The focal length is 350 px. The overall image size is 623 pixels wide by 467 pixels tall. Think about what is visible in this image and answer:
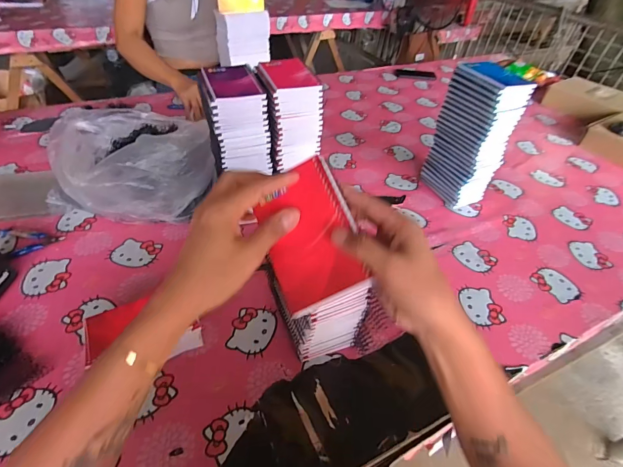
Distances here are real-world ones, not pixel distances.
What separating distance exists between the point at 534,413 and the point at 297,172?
1630mm

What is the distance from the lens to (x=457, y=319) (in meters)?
0.277

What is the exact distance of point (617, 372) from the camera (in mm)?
1609

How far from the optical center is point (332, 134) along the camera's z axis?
1080mm

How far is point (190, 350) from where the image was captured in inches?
21.45

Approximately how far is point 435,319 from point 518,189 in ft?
2.689

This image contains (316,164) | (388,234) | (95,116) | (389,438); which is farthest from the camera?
(95,116)

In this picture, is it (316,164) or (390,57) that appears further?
(390,57)

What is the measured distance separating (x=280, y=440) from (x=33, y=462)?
29.6cm

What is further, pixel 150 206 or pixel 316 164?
pixel 150 206

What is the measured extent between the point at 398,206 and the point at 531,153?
1.924ft

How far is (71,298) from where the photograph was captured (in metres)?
0.598

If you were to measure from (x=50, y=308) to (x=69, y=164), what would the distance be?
11.25 inches

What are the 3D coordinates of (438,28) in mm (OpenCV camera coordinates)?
(813, -1310, 2216)

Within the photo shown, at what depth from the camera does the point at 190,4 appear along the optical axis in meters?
1.125

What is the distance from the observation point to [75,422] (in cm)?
24.6

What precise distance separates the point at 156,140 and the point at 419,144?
76.1 centimetres

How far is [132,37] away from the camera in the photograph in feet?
3.391

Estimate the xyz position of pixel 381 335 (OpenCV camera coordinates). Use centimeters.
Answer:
(11.6, 16.8, 57.3)

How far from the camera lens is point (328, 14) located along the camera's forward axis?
237.8 centimetres

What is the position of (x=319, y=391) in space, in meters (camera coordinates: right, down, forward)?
(0.013, 0.233, 0.511)

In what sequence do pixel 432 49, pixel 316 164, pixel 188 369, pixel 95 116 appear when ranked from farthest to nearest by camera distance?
pixel 432 49, pixel 95 116, pixel 188 369, pixel 316 164

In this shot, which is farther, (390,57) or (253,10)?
(390,57)
